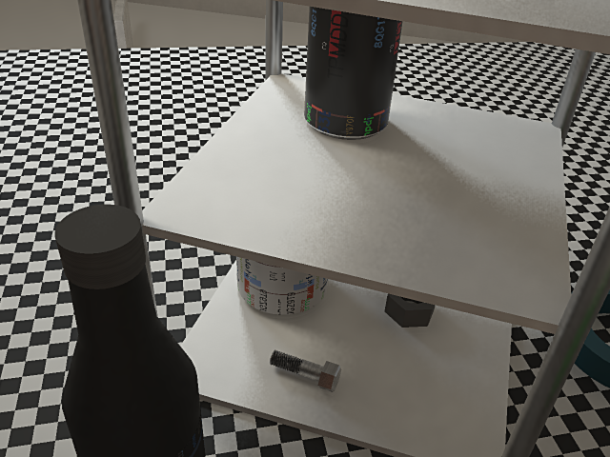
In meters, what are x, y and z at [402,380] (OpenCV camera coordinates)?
(0.074, 0.116, 0.453)

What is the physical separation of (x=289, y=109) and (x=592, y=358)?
31.1 centimetres

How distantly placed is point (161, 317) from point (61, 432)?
119mm

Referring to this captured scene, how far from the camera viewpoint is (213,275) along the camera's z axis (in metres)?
0.548

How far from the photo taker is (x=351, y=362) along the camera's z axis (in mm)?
465

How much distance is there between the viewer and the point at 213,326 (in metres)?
0.490

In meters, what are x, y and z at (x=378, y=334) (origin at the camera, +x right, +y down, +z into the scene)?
(0.061, 0.087, 0.489)

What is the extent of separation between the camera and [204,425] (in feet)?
1.391

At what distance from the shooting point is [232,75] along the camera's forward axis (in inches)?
35.49

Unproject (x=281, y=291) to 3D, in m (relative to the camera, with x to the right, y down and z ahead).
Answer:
(-0.019, 0.051, 0.479)

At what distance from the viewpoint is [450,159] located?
43.1 centimetres

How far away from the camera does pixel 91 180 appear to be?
2.170 feet

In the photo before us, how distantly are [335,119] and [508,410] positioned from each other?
253mm

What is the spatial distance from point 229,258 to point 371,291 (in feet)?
0.454

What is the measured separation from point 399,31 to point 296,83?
133 millimetres

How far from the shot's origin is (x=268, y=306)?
49.1 centimetres

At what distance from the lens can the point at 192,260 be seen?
56.3 cm

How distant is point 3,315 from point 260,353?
0.215 metres
